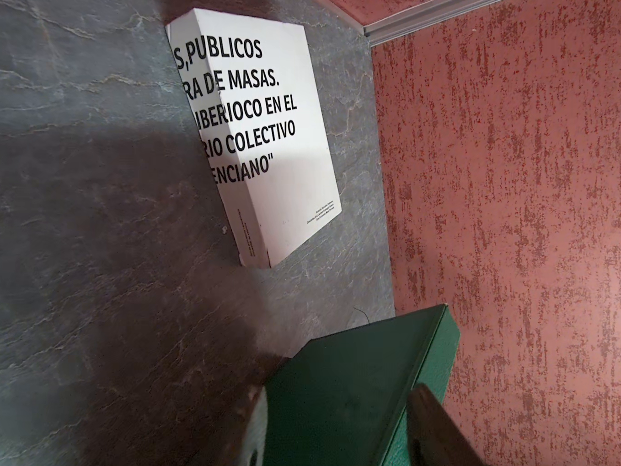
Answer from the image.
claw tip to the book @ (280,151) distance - 27 cm
